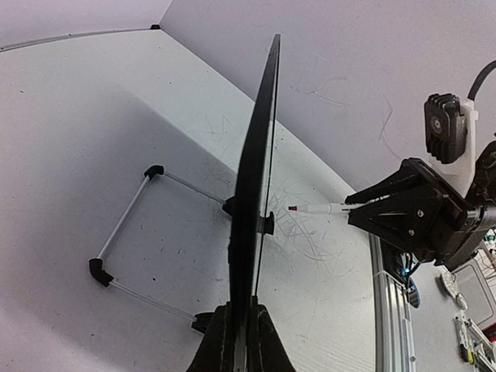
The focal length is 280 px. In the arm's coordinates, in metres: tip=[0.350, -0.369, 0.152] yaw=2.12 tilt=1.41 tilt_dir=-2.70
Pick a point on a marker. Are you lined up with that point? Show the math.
Marker: at (344, 208)
Spot straight below the gripper: (136, 368)
Offset right in the image ≈ 0.100 m
Offset up in the image ≈ 0.114 m
Image right, in the arm's axes = (cos(yaw), sin(yaw)) = (cos(2.12), sin(2.12)) = (-0.522, 0.853)
Image up, in the arm's axes = (-sin(yaw), cos(yaw)) = (-0.853, -0.522)
Move = offset right * image right + offset up * image up = 0.100 * (-0.522, 0.853) + 0.114 * (-0.853, -0.522) = (-0.149, 0.026) m
Goal = tip + move = (0.350, -0.369) + (-0.149, 0.026) = (0.201, -0.343) m
Distance to move = sqrt((-0.149)^2 + 0.026^2) = 0.151 m
Lined up (within 0.02 m)? 0.151 >= 0.02, so no
